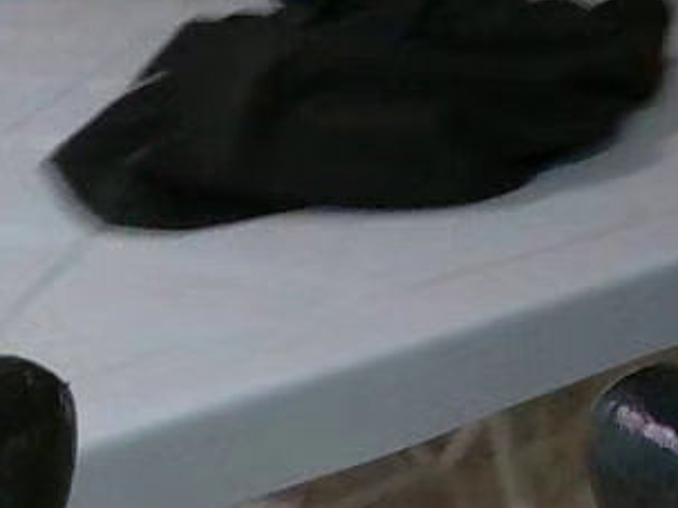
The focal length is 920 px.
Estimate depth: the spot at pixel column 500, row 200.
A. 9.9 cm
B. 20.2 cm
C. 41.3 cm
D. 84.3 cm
C. 41.3 cm
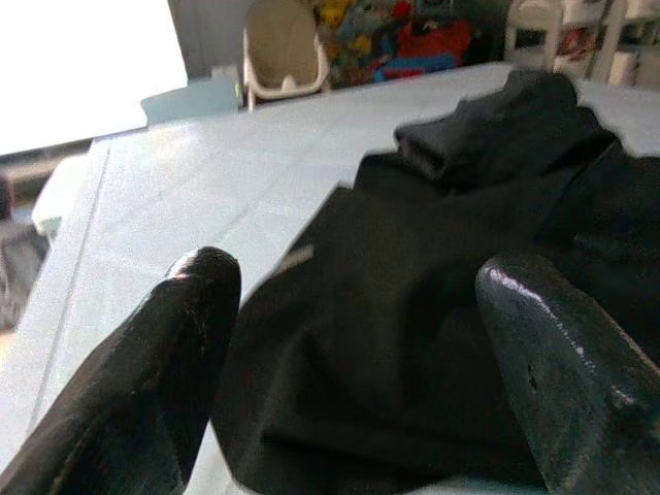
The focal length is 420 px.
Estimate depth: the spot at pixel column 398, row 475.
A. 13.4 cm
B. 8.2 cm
A. 13.4 cm
